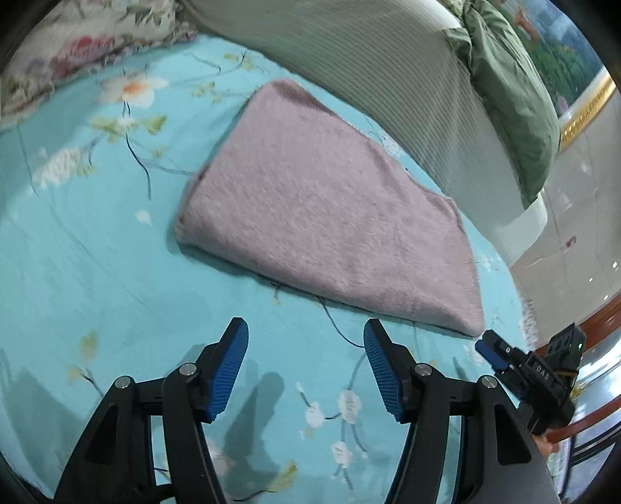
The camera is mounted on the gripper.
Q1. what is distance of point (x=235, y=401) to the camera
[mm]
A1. about 124 millimeters

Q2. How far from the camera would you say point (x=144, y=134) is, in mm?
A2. about 173 millimeters

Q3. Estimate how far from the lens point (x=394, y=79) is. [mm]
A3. about 368 millimeters

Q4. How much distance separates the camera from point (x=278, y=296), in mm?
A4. about 177 millimeters

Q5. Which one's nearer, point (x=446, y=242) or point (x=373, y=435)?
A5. point (x=373, y=435)

